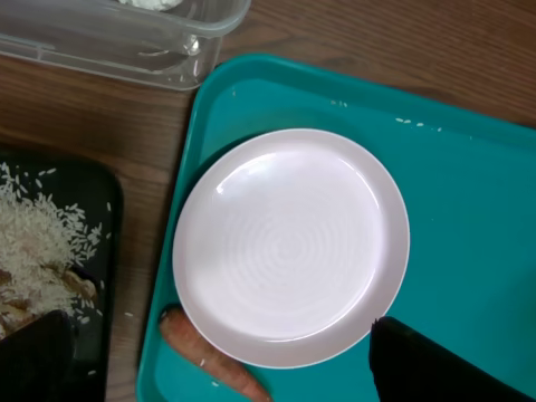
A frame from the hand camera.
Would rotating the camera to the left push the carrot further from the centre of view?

no

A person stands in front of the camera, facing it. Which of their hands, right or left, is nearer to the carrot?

right

